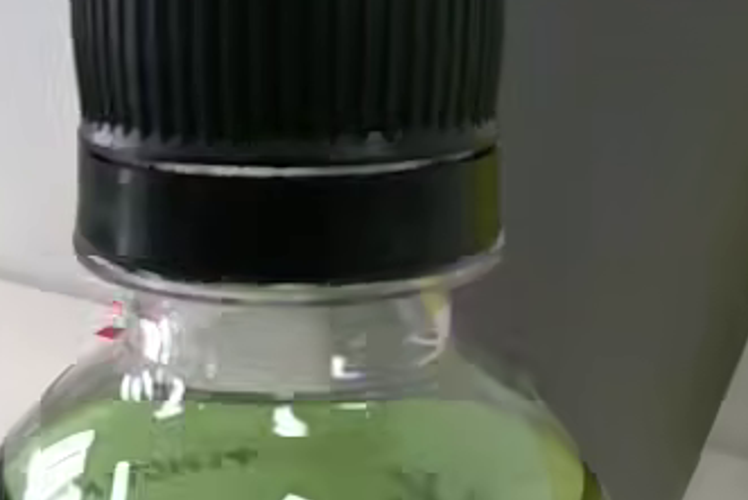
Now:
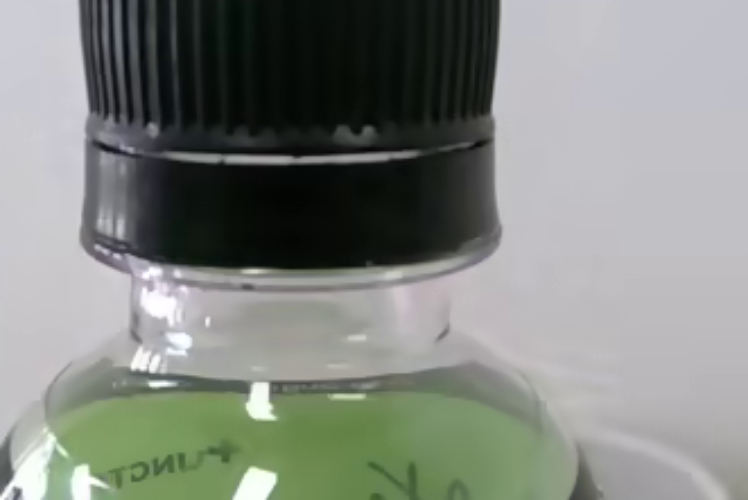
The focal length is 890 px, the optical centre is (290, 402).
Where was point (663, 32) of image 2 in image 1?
out of view
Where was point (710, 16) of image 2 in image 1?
out of view
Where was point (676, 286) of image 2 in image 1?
out of view
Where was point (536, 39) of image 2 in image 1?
out of view
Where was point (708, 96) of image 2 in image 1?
out of view
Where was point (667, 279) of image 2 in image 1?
out of view
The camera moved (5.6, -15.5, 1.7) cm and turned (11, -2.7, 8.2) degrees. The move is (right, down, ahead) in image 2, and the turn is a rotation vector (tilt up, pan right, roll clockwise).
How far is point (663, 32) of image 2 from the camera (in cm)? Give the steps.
Match in image 1: out of view, so can't triangulate
Estimated depth ≈ 31.9 cm
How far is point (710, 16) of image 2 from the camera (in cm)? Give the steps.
Match in image 1: out of view, so can't triangulate
Estimated depth ≈ 31.2 cm
